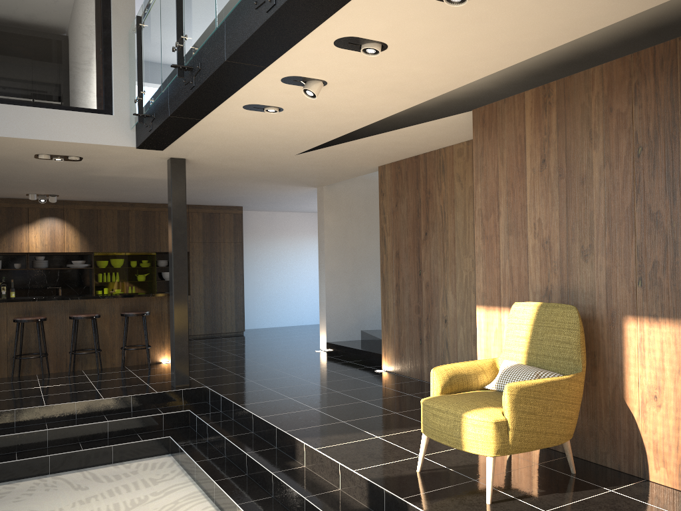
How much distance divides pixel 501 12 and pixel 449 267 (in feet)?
12.3

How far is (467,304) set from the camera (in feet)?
20.7

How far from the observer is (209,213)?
12109 millimetres

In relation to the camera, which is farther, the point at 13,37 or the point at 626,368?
the point at 13,37

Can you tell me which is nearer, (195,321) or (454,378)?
(454,378)

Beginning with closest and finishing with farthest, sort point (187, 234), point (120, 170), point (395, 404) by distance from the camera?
point (395, 404)
point (120, 170)
point (187, 234)

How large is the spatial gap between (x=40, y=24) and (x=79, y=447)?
1004 inches

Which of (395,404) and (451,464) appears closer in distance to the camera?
(451,464)

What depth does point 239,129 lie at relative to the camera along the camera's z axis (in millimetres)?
5580

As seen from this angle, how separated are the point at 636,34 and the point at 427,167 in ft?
9.52

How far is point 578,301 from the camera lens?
4121 mm

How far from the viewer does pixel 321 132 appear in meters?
5.79

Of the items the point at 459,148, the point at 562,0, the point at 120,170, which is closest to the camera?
the point at 562,0

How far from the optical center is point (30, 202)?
10519 millimetres

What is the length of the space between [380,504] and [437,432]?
0.57 metres

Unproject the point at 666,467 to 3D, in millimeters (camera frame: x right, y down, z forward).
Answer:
(1980, 1239, 3587)

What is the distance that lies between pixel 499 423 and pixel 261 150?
13.9 feet

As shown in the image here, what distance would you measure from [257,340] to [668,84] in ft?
28.9

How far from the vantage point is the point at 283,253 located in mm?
13864

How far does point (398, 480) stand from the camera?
12.4ft

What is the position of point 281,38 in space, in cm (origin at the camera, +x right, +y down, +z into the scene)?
(-33, -128, 335)

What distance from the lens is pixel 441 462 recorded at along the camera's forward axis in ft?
13.4

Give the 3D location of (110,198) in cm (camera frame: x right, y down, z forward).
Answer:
(-418, -118, 1069)
